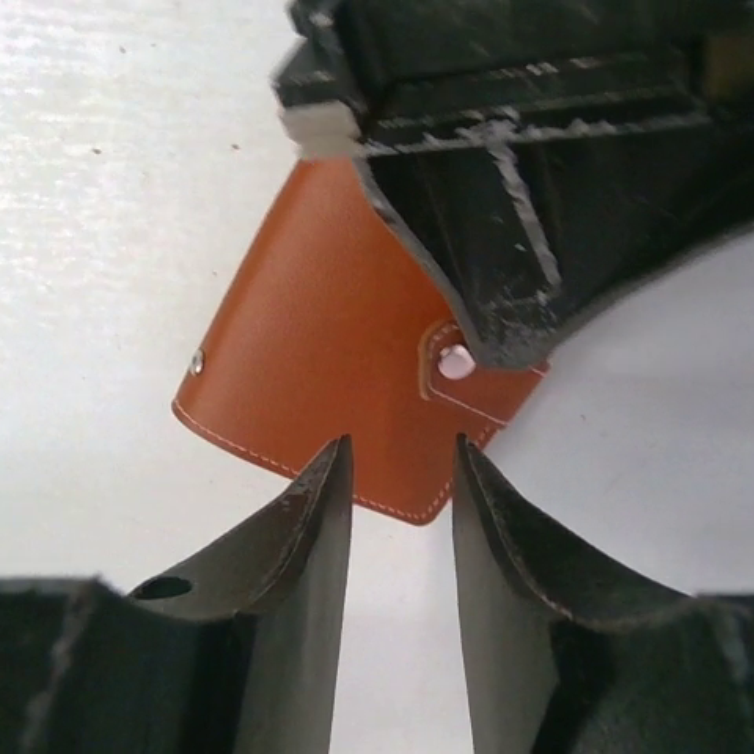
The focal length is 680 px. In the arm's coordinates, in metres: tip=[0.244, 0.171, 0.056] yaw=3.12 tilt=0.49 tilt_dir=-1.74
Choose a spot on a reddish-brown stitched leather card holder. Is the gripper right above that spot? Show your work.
Reddish-brown stitched leather card holder: pixel (330, 336)
Going straight down, the gripper lands at: (393, 402)
Offset right in the image ≈ -0.015 m
Offset up in the image ≈ 0.018 m
Image right, in the arm's axes = (cos(yaw), sin(yaw)) = (cos(3.12), sin(3.12)) = (-1.000, 0.022)
Image up, in the arm's axes = (-sin(yaw), cos(yaw)) = (-0.022, -1.000)
Move = offset right × image right + offset up × image up = -0.015 × (-1.000, 0.022) + 0.018 × (-0.022, -1.000) = (0.015, -0.018) m
Target = tip + move = (0.244, 0.171) + (0.015, -0.018) = (0.259, 0.153) m
Length of the move = √(0.015² + (-0.018)²) = 0.023 m
Lined up (within 0.02 m)? 0.023 ≥ 0.02, so no
